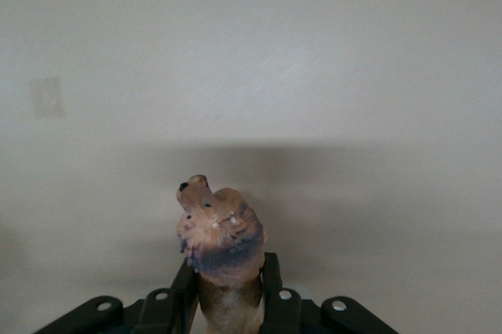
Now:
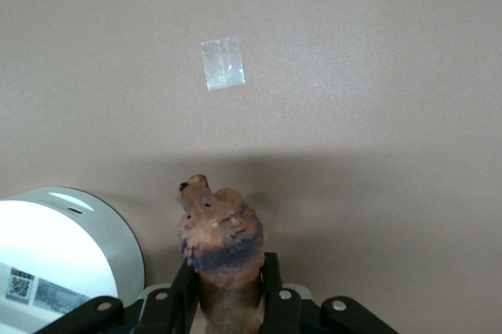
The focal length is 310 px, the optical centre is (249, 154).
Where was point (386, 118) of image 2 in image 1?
[182, 152]
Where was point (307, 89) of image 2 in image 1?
[117, 125]
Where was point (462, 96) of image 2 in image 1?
[244, 138]
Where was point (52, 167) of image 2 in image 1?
out of view
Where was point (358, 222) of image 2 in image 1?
[161, 237]
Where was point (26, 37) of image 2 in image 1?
out of view
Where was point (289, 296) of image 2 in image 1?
on the gripper
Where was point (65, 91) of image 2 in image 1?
out of view
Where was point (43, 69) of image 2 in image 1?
out of view
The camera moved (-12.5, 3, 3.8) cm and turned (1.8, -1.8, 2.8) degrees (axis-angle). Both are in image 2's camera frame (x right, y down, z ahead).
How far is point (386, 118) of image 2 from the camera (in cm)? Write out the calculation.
Match in image 1: (182, 152)
Lens distortion: small
Without the rotation = (182, 152) rotated by (-1.8, 1.8, -2.8) degrees = (192, 165)
Shift in x = 192 - 386 = -194 px
Pixels from centre = 192 - 249 = -57 px
Depth = (focal length * move right - pixels from centre * move ahead) / shift = (310 * (-12.5) - (-57) * 3.8) / (-194) = (-3875 - (-216.6)) / (-194) = -3658.4 / (-194) = 18.9 cm
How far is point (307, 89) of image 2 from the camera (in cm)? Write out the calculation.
Match in image 1: (117, 125)
Lens distortion: small
Without the rotation = (117, 125) rotated by (-1.8, 1.8, -2.8) degrees = (128, 141)
Shift in x = 128 - 307 = -179 px
Pixels from centre = 128 - 249 = -121 px
Depth = (focal length * move right - pixels from centre * move ahead) / shift = (310 * (-12.5) - (-121) * 3.8) / (-179) = (-3875 - (-459.8)) / (-179) = -3415.2 / (-179) = 19.1 cm
